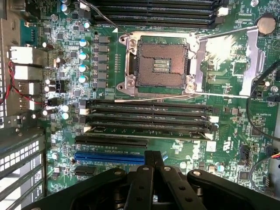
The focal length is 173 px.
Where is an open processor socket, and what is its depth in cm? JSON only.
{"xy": [159, 65], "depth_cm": 20.2}
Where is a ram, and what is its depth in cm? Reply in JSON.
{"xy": [148, 127], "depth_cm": 21.0}
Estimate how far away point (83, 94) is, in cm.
21.1
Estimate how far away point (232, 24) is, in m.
0.194
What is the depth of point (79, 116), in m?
0.215
